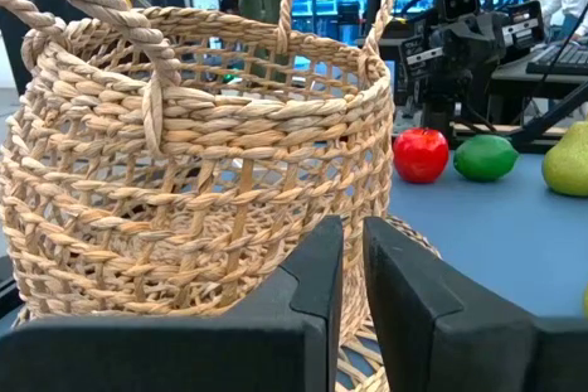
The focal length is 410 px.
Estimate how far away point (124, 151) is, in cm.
16.1
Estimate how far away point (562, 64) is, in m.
0.968
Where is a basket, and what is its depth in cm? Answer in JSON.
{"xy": [115, 125], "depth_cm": 15.9}
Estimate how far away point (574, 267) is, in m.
0.402
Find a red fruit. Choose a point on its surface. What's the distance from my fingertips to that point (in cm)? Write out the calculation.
Where the fingertips would meet: at (353, 241), depth ≈ 11.0 cm
Red fruit: at (419, 145), depth ≈ 57.5 cm
Forward = object depth - fingertip depth = 57.5 - 11.0 = 46.5 cm
Right of the fingertips ≈ 13.7 cm
Down from the fingertips ≈ -5.3 cm
Distance = sqrt(forward^2 + right^2 + down^2) = sqrt(46.5^2 + 13.7^2 + (-5.3)^2) = 48.8 cm
